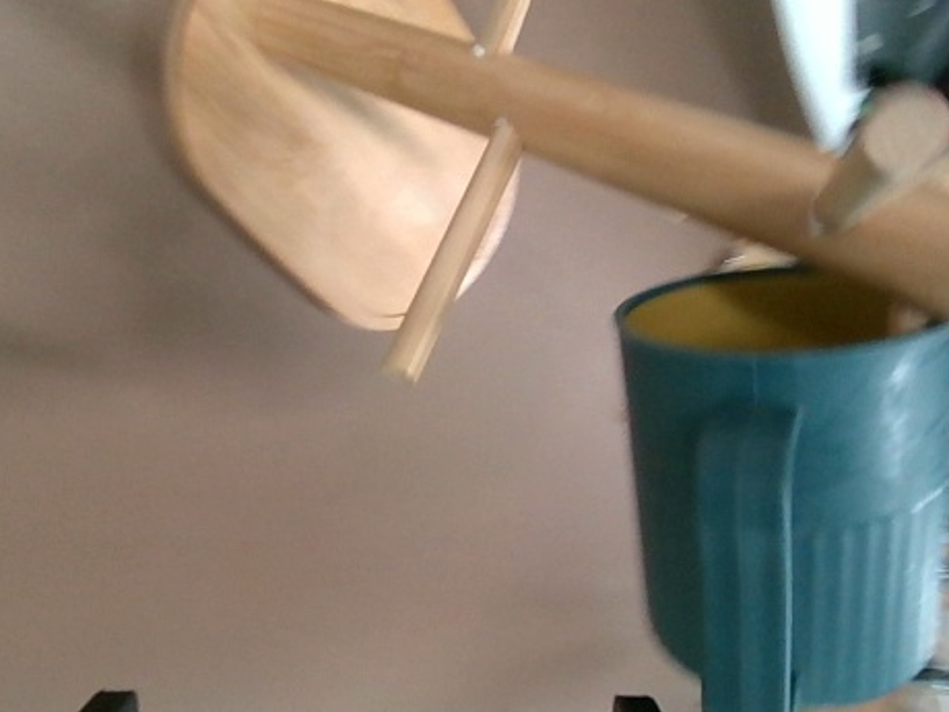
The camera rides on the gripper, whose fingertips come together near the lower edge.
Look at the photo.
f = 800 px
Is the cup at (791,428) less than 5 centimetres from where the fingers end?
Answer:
no
